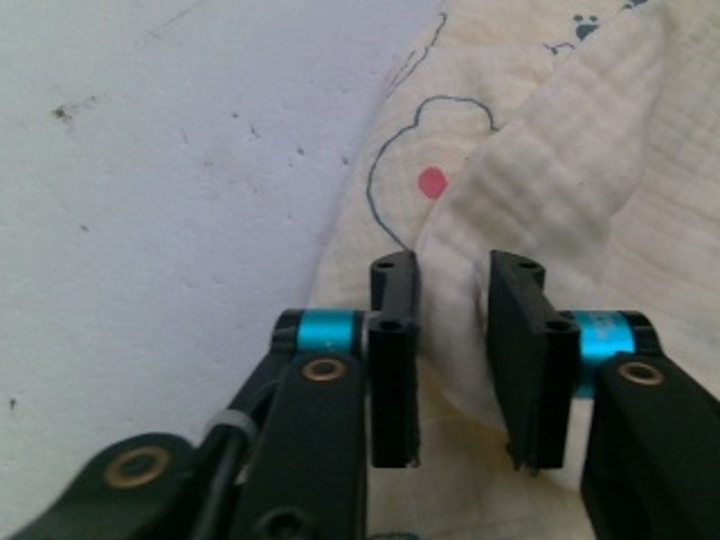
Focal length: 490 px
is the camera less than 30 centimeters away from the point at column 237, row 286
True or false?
True

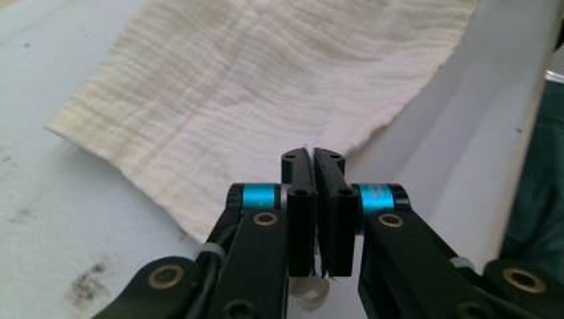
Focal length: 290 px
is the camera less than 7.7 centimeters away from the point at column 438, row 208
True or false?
False

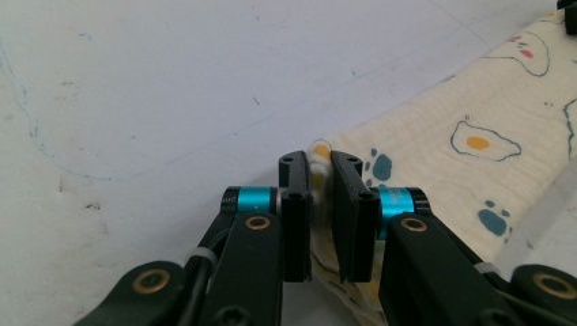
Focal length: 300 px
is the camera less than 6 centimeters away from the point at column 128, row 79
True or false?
False

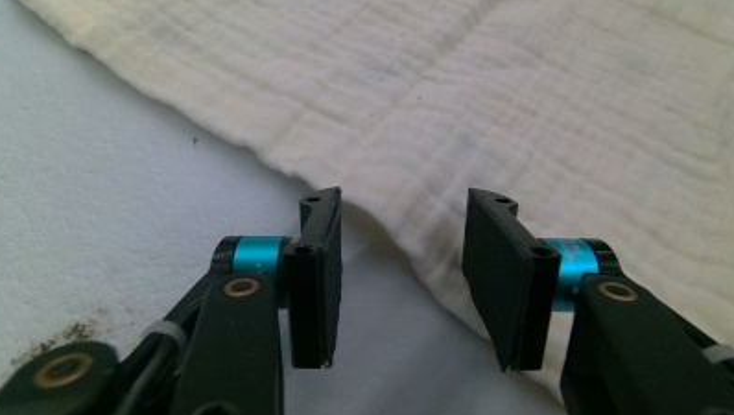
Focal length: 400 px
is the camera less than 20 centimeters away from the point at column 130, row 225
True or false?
True

